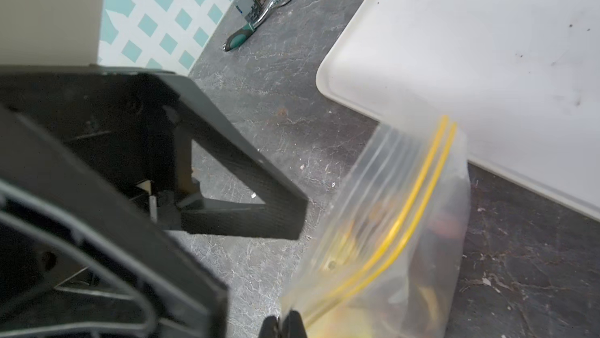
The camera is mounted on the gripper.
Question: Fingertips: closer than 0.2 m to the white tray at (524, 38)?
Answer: nope

